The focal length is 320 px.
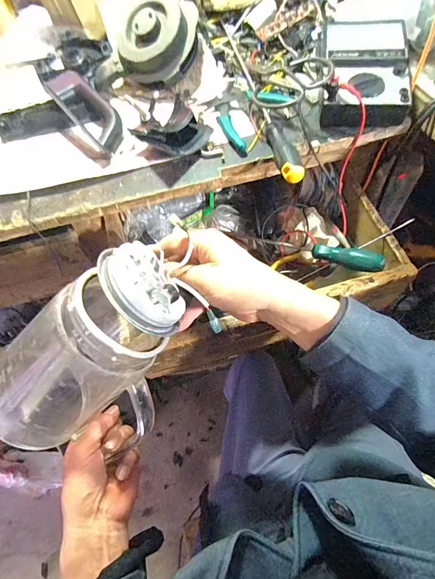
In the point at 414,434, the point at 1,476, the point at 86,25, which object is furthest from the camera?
the point at 1,476

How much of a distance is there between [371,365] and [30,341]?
31.3 centimetres

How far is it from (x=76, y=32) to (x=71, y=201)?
1.121 feet

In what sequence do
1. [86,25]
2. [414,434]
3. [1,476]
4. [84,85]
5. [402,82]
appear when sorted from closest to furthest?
[414,434] → [402,82] → [84,85] → [86,25] → [1,476]

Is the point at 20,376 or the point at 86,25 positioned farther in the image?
the point at 86,25

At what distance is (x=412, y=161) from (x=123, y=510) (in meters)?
0.629

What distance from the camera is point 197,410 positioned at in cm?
104.9

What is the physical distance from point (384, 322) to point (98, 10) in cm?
66.7

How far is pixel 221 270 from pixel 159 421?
893 mm

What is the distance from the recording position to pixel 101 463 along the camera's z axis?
0.342 meters

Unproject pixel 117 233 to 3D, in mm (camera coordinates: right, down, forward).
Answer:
(-159, -90, 513)

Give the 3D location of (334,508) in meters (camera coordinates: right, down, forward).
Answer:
(0.092, 0.171, 0.251)

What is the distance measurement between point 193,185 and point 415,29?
0.392 meters

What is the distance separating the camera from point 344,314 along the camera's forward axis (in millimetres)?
293

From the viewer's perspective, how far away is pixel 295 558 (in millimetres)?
283

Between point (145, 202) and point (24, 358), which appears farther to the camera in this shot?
point (145, 202)

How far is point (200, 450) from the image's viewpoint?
3.280 ft

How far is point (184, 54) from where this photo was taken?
457 millimetres

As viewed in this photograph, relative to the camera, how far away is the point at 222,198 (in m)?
0.589

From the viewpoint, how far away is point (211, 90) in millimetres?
484

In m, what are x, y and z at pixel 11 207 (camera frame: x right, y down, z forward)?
(-0.265, -0.106, 0.413)

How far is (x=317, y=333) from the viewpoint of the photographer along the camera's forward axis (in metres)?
0.297

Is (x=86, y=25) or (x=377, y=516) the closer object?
(x=377, y=516)
